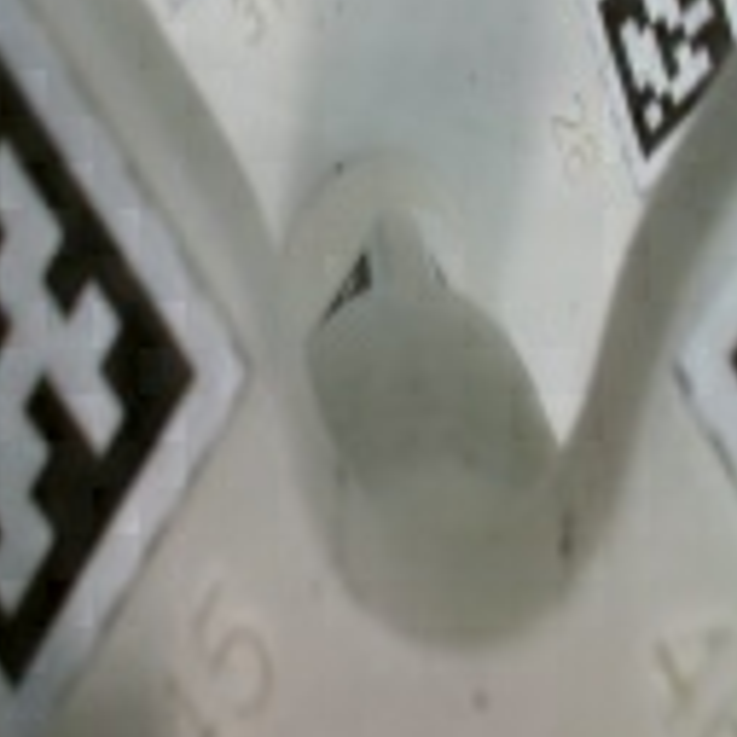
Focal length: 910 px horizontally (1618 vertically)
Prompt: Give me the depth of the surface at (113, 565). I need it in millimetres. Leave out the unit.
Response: 63

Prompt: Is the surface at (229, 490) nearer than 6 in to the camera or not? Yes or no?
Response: yes

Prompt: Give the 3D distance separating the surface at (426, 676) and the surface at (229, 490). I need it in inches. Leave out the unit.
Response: 0.6

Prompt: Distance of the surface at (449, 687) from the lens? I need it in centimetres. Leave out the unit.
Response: 6.6

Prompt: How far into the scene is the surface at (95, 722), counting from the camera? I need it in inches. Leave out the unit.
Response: 2.6

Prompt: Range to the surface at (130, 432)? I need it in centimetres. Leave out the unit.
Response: 6.1

